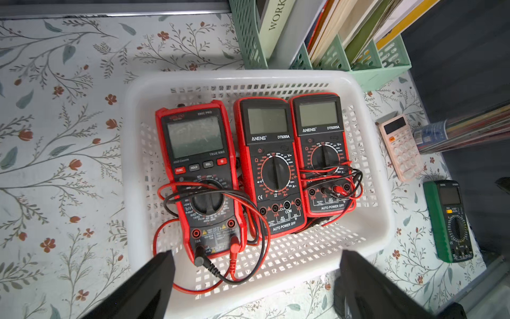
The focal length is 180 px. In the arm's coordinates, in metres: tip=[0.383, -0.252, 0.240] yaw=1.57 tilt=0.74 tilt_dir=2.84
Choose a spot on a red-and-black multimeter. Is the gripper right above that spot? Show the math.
Red-and-black multimeter: pixel (271, 181)
Going straight down, the gripper lands at: (227, 230)
Offset right in the image: about 0.060 m
Offset up in the image: about 0.056 m
Image right, in the arm's axes = (cos(yaw), sin(yaw)) = (cos(1.57), sin(1.57)) = (0.001, 1.000)
Image up, in the arm's axes = (-sin(yaw), cos(yaw)) = (-1.000, 0.001)
Move = offset right * image right + offset up * image up = 0.060 * (0.001, 1.000) + 0.056 * (-1.000, 0.001) = (-0.056, 0.060) m
Goal = tip + move = (0.383, -0.252) + (-0.056, 0.060) = (0.327, -0.192) m
Distance to move = sqrt((-0.056)^2 + 0.060^2) = 0.082 m
Lined up (within 0.02 m)? 0.082 >= 0.02, so no
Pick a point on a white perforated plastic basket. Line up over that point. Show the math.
White perforated plastic basket: pixel (303, 255)
Going straight down, the gripper lands at: (227, 230)
Offset right in the image: about 0.108 m
Offset up in the image: about -0.037 m
Image right, in the arm's axes = (cos(yaw), sin(yaw)) = (cos(1.57), sin(1.57)) = (0.001, 1.000)
Image up, in the arm's axes = (-sin(yaw), cos(yaw)) = (-1.000, 0.001)
Move = offset right * image right + offset up * image up = 0.108 * (0.001, 1.000) + (-0.037) * (-1.000, 0.001) = (0.037, 0.108) m
Goal = tip + move = (0.383, -0.252) + (0.037, 0.108) = (0.420, -0.144) m
Distance to move = sqrt(0.037^2 + 0.108^2) = 0.114 m
Already lined up (within 0.02 m)? 0.114 >= 0.02, so no
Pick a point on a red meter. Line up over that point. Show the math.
Red meter: pixel (319, 134)
Going straight down, the gripper lands at: (227, 230)
Offset right in the image: about 0.144 m
Offset up in the image: about 0.129 m
Image right, in the arm's axes = (cos(yaw), sin(yaw)) = (cos(1.57), sin(1.57)) = (0.001, 1.000)
Image up, in the arm's axes = (-sin(yaw), cos(yaw)) = (-1.000, 0.001)
Move = offset right * image right + offset up * image up = 0.144 * (0.001, 1.000) + 0.129 * (-1.000, 0.001) = (-0.129, 0.144) m
Goal = tip + move = (0.383, -0.252) + (-0.129, 0.144) = (0.254, -0.108) m
Distance to move = sqrt((-0.129)^2 + 0.144^2) = 0.193 m
Already lined up (within 0.02 m)? 0.193 >= 0.02, so no
